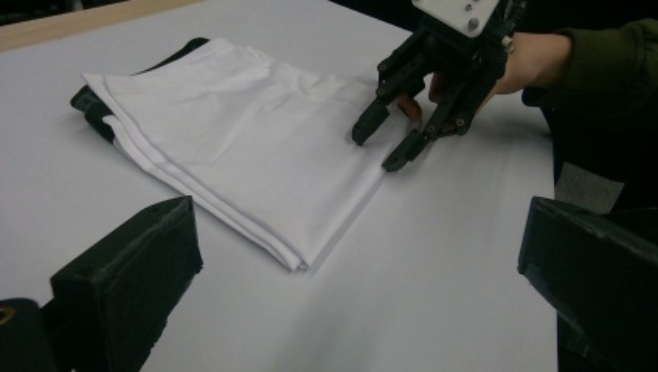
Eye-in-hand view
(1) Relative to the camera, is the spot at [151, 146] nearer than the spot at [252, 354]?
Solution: No.
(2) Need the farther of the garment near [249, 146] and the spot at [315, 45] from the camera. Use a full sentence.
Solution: Between the garment near [249, 146] and the spot at [315, 45], the object deeper in the scene is the spot at [315, 45].
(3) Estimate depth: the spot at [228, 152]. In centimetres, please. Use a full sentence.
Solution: The camera depth at the spot at [228, 152] is 26.8 centimeters.
